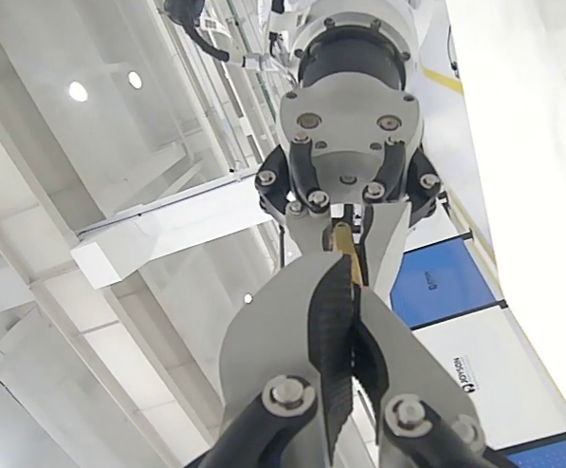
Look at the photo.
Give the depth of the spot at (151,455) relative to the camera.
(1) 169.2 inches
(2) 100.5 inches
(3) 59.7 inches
(1) 169.2 inches
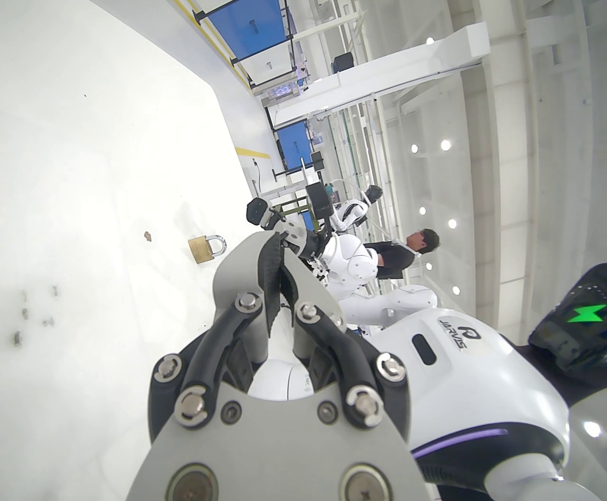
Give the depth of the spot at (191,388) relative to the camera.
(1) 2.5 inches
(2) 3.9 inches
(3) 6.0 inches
(1) 2.5 inches
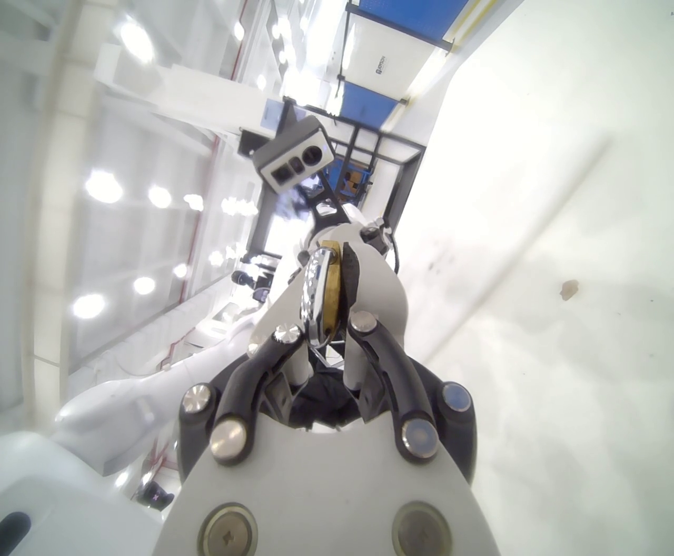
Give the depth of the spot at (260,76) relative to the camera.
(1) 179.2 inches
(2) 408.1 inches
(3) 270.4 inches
(1) 179.2 inches
